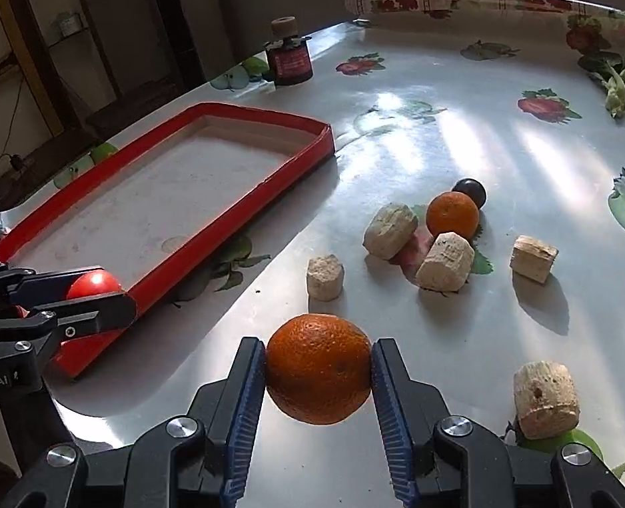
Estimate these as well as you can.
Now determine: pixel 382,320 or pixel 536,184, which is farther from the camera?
Pixel 536,184.

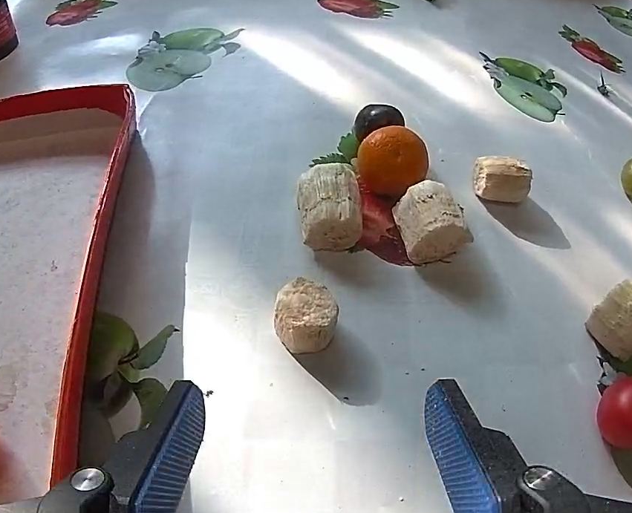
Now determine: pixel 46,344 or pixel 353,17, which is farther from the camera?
Pixel 353,17.

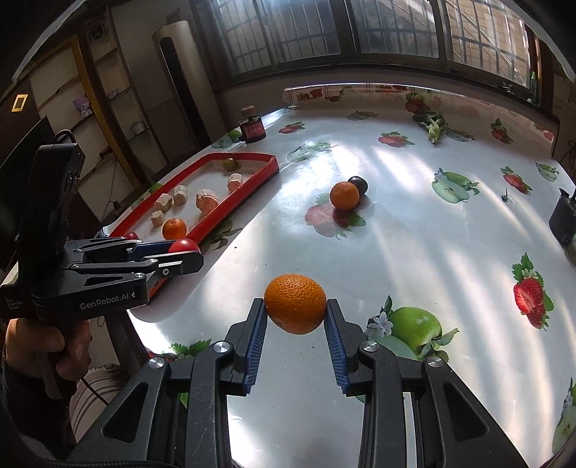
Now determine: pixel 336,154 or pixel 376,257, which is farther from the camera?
Pixel 336,154.

